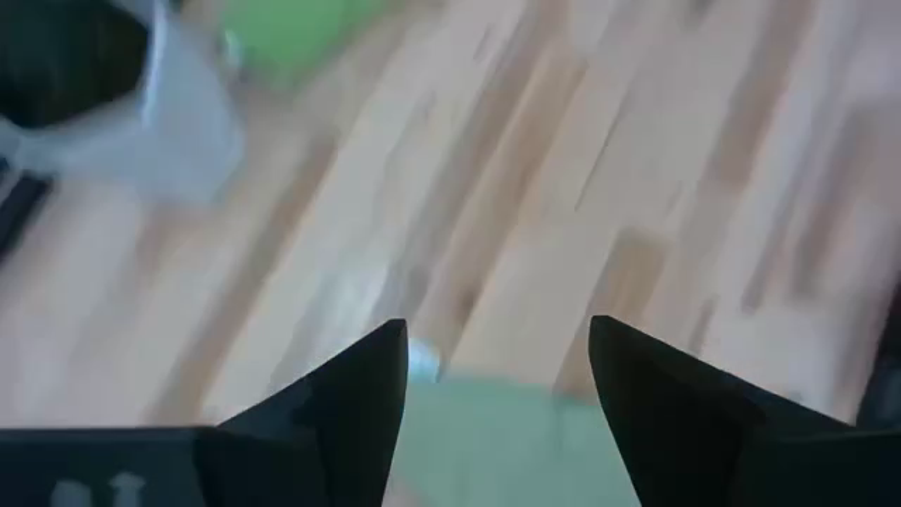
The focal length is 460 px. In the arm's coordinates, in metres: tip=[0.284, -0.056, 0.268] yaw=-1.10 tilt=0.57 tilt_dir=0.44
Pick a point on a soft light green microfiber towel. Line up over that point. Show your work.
Soft light green microfiber towel: at (504, 445)
Going straight down, the gripper lands at: (462, 353)
Error right in the picture ≈ 0.034 m
Error up in the picture ≈ -0.074 m
Picture right, in the arm's axes = (cos(yaw), sin(yaw)) = (cos(-1.10), sin(-1.10)) = (0.454, -0.891)
Picture up, in the arm's axes = (-sin(yaw), cos(yaw)) = (0.891, 0.454)
Move = error right × picture right + error up × picture up = 0.034 × (0.454, -0.891) + (-0.074) × (0.891, 0.454) = (-0.050, -0.064) m
Target = tip + move = (0.284, -0.056) + (-0.050, -0.064) = (0.234, -0.120) m
Length of the move = √((-0.050)² + (-0.064)²) = 0.081 m
Lined up to begin with (within 0.02 m)? 0.081 ≥ 0.02, so no
